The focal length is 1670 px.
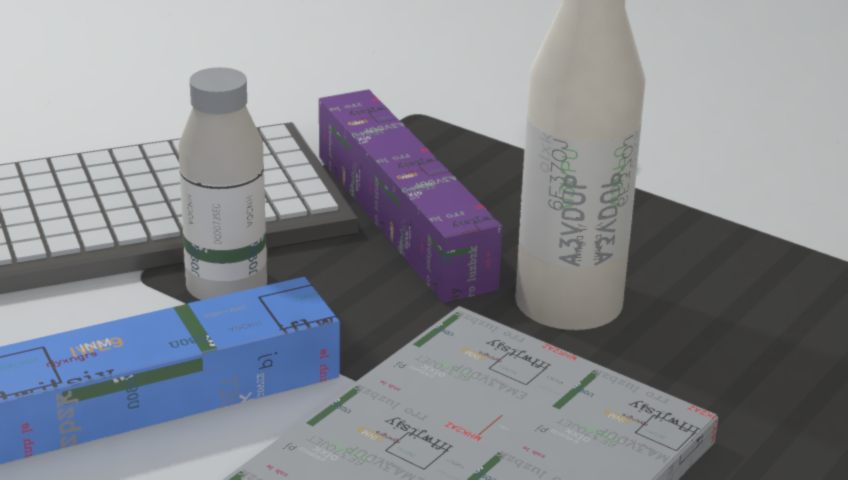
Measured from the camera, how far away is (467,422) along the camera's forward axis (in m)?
0.810

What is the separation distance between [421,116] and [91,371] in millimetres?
389

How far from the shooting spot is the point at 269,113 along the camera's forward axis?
3.707ft

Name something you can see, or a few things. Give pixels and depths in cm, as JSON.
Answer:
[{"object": "box", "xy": [410, 196], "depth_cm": 94.5}]

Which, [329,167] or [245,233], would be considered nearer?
[245,233]

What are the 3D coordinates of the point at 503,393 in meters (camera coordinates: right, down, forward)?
(0.039, 0.076, 0.831)

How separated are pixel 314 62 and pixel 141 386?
1.443ft

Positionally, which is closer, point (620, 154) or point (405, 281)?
point (620, 154)

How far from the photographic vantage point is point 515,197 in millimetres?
1036

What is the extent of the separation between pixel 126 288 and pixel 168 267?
30 mm

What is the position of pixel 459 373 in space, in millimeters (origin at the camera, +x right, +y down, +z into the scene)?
(18, 67, 845)

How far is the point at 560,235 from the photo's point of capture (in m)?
0.883

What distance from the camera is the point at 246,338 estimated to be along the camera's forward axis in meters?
0.832

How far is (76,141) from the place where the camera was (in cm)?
108.8

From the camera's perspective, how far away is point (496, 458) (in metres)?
0.786

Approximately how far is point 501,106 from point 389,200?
7.92 inches

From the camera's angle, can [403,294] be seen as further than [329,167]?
No

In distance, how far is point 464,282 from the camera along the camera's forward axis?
929 mm
